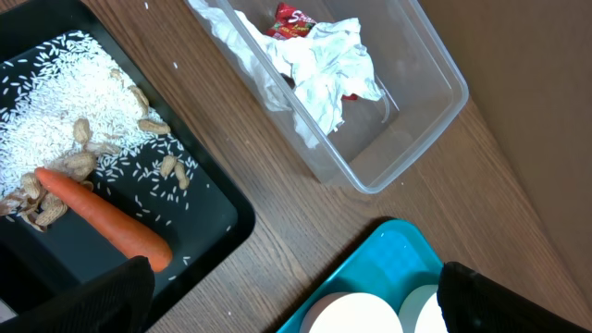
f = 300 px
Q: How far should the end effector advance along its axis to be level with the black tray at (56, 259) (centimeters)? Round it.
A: 13 cm.
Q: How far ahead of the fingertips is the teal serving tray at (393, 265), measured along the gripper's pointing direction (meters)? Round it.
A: 0.23 m.
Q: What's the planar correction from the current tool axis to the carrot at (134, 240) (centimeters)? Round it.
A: 14 cm to the left, then 10 cm down.
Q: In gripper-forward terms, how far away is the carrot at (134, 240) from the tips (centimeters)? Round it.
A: 14 cm.
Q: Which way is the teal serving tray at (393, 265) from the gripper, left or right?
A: Right.
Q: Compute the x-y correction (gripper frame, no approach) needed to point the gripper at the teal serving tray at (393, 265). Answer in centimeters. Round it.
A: 13 cm to the right, then 22 cm down.
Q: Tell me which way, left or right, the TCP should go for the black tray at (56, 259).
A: Left.
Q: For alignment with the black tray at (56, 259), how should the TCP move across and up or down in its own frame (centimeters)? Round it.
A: 21 cm to the left, then 12 cm down.
